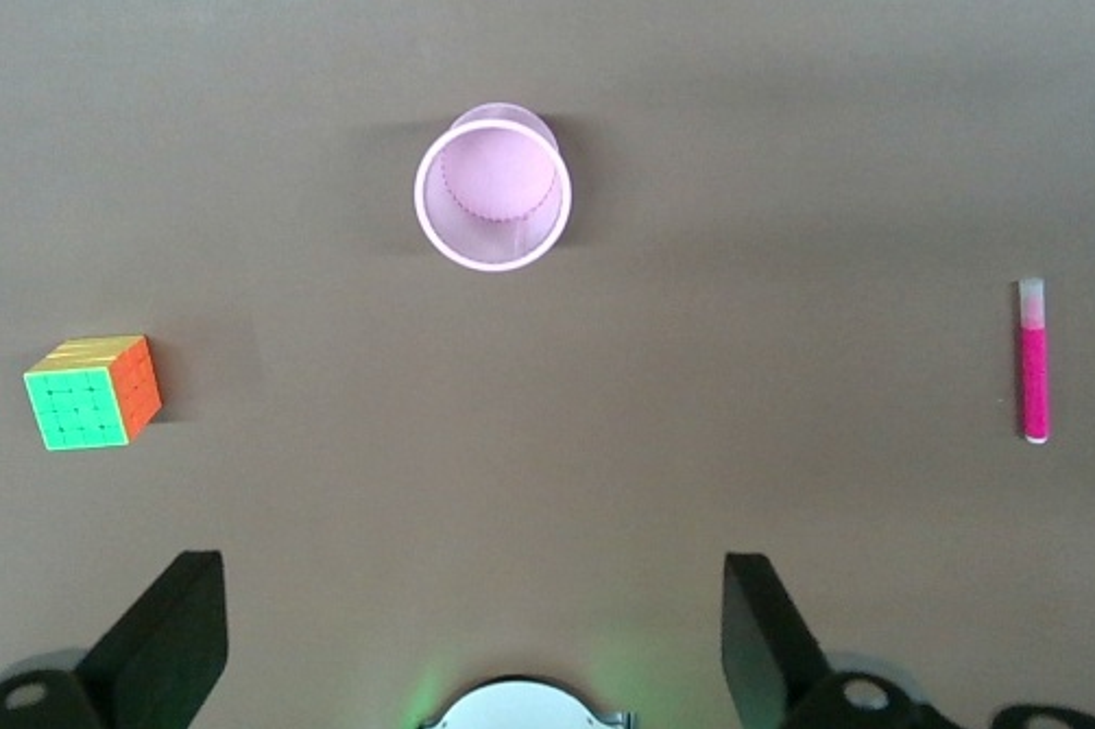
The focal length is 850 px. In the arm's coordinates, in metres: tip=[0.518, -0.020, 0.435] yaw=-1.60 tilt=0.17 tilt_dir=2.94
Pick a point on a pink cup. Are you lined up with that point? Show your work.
Pink cup: at (494, 177)
Going straight down, the gripper lands at: (528, 226)
Offset right in the image: about -0.025 m
Offset up in the image: about 0.026 m
Image right, in the arm's axes = (cos(yaw), sin(yaw)) = (cos(-1.60), sin(-1.60)) = (-0.029, -1.000)
Image up, in the arm's axes = (-sin(yaw), cos(yaw)) = (1.000, -0.029)
Move = offset right * image right + offset up * image up = -0.025 * (-0.029, -1.000) + 0.026 * (1.000, -0.029) = (0.027, 0.024) m
Target = tip + move = (0.518, -0.020) + (0.027, 0.024) = (0.545, 0.004) m
Length of the move = sqrt(0.027^2 + 0.024^2) = 0.036 m
Lined up (within 0.02 m)? 0.036 >= 0.02, so no
